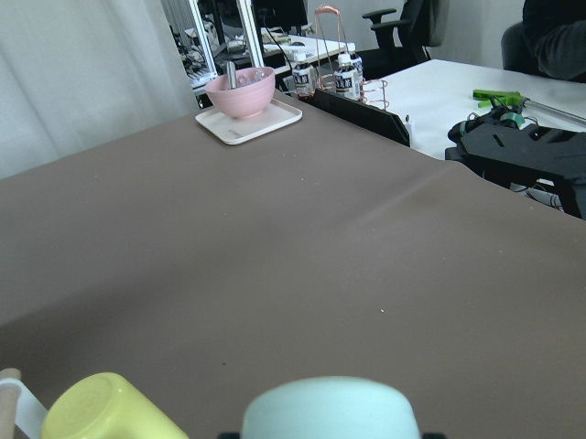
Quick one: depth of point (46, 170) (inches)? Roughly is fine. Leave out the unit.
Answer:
45
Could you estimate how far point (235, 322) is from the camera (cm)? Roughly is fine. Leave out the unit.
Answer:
53
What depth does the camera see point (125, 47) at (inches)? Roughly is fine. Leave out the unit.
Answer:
66
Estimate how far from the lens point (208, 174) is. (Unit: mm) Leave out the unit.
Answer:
912
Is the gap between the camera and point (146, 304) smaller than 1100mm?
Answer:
Yes.
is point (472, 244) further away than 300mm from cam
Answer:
Yes.
